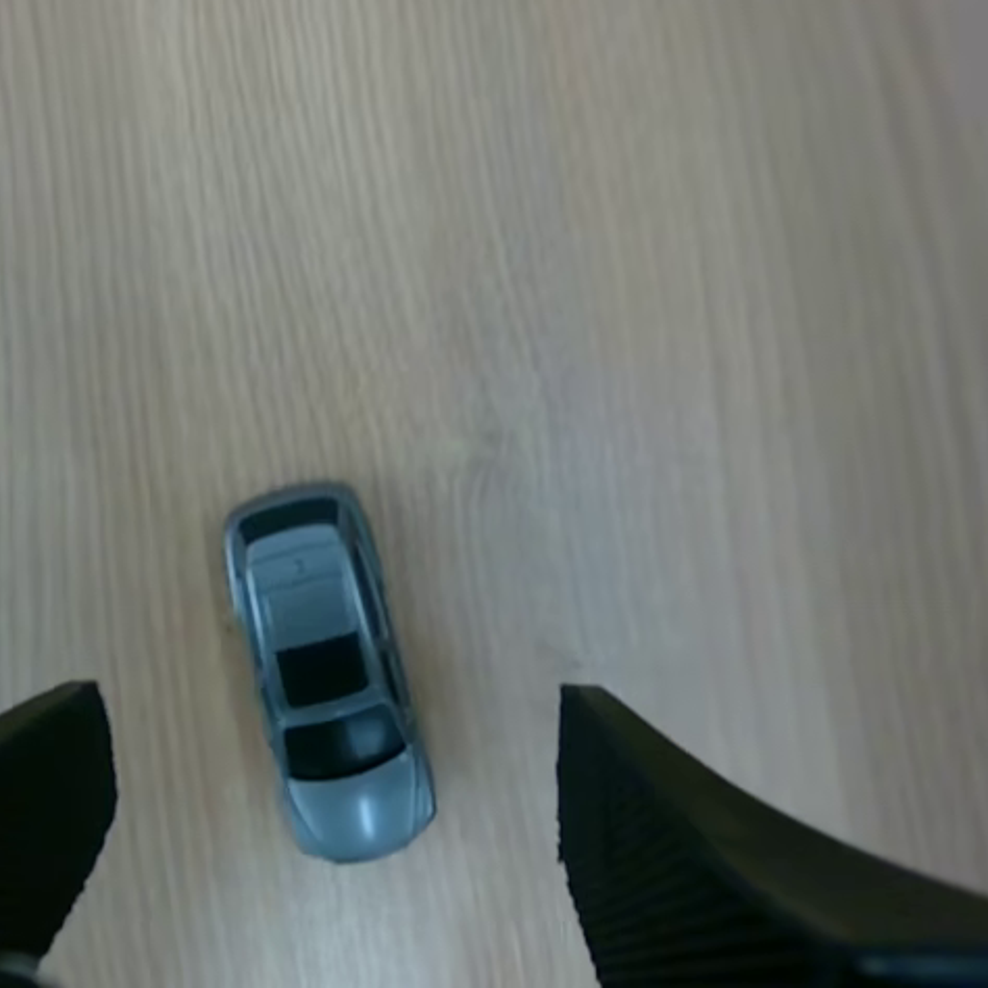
Hey, how wide's the small grey toy car at [322, 672]? Answer: 1.0 inches
From end to end, how long is the small grey toy car at [322, 672]? Answer: 2.6 inches
